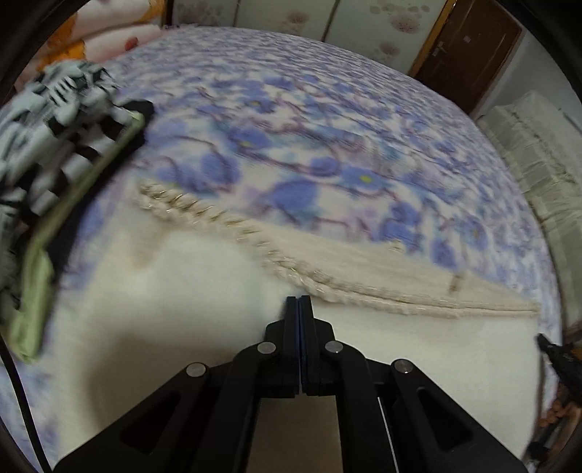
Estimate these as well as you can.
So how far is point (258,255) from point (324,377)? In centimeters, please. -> About 7.9 centimeters apart.
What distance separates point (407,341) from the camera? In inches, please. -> It's roughly 4.9 inches from the lens.
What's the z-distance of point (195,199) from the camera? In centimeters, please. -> 13.3 centimeters from the camera.
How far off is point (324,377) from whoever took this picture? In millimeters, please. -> 66 millimeters or so.
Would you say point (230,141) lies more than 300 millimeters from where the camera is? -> nope
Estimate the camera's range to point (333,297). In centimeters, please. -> Somewhere near 12.8 centimeters.
